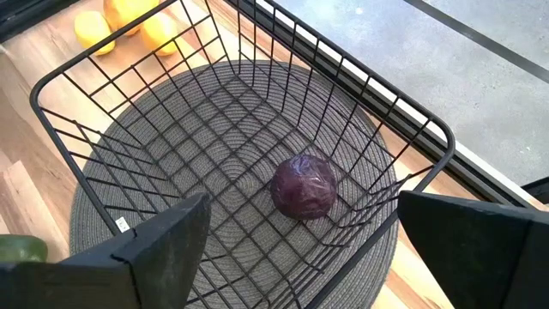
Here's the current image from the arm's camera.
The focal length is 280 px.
Q1. how far between the spot at (407, 101) and the spot at (426, 212)
(Unit: mm) Answer in JSON.
A1. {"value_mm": 148}

Q2. How far off is the spot at (426, 212) from whoever took this picture? (Unit: mm) Answer in JSON.
A2. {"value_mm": 88}

Q3. Quick check: how far is the spot at (234, 245) from the spot at (215, 241)? (Unit: mm) Answer in JSON.
A3. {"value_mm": 21}

Q4. Is the spot at (407, 101) less than 400 mm out from the lens? Answer in JSON.
A4. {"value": true}

